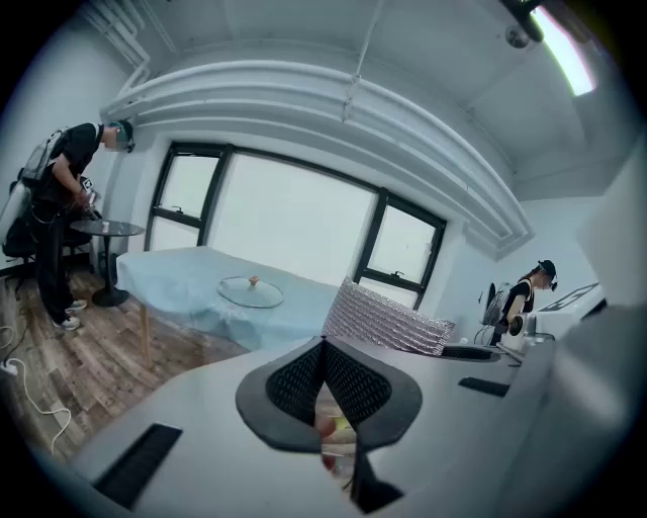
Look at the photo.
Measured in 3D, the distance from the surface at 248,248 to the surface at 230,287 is 1.00 metres.
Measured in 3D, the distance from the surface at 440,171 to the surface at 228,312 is 1.84 metres.
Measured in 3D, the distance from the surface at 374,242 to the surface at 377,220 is 0.23 metres.
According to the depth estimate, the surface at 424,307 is 1.57 metres from the camera.
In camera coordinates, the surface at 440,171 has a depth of 1.10 metres.
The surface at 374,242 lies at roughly 1.52 metres from the camera.
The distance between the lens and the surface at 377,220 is 1.50 metres.
